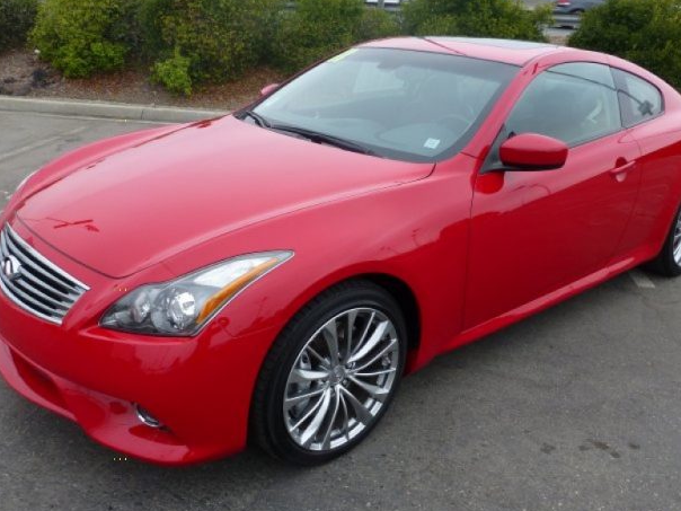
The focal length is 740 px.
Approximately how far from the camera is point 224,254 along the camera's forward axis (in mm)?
2409

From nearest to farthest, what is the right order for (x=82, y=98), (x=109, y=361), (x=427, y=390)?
1. (x=109, y=361)
2. (x=427, y=390)
3. (x=82, y=98)

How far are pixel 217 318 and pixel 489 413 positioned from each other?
4.68ft

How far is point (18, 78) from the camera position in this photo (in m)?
10.7

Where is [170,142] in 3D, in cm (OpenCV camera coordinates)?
(-81, -54, 348)

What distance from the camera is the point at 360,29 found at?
428 inches

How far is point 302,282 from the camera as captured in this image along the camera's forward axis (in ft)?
8.02

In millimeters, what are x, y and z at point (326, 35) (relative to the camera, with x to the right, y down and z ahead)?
(-204, -3185, 10568)

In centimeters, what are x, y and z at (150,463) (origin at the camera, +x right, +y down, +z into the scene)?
(-62, 68, 242)

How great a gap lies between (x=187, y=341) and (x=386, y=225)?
0.87 meters

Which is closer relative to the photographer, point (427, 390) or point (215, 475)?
point (215, 475)

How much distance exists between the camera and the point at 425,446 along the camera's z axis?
2930 mm

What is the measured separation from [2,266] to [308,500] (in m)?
1.41

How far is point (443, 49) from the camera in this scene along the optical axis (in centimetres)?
386

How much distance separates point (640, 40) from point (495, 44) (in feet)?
23.4

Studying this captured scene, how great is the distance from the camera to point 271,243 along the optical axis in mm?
2474

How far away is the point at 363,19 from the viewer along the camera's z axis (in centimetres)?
1085

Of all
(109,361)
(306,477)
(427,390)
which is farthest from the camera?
(427,390)

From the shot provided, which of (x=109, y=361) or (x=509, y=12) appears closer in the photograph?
(x=109, y=361)

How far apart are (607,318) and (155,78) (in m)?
7.97

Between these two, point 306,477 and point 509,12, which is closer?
point 306,477

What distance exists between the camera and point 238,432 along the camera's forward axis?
248 centimetres

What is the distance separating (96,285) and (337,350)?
87cm
